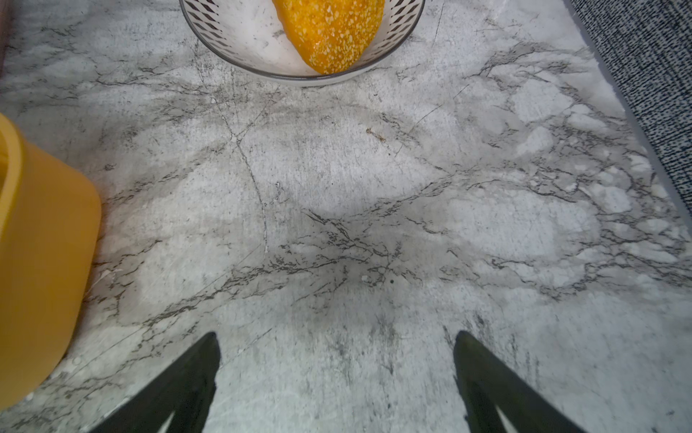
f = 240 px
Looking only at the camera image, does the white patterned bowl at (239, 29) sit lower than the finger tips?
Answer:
No
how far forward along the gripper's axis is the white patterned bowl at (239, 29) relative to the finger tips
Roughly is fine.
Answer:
~21 centimetres
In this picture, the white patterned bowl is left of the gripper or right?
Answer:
Left
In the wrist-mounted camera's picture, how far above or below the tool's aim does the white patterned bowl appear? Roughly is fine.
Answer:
13 centimetres up
